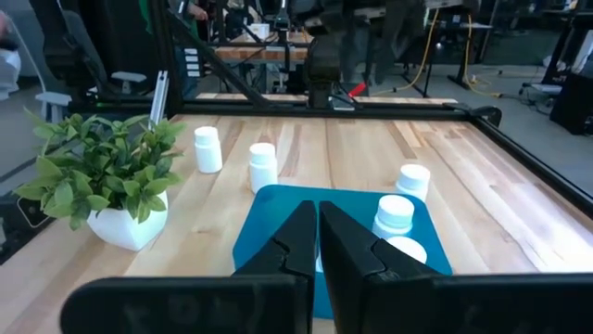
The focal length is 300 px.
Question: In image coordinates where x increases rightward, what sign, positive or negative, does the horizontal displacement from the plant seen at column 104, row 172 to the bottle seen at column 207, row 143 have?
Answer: positive

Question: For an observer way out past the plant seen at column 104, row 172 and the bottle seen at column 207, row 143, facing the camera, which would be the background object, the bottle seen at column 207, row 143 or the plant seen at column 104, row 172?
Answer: the plant

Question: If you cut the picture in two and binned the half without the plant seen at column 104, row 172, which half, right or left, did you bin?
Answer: right

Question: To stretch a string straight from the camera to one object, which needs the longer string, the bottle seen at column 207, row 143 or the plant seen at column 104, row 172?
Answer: the bottle

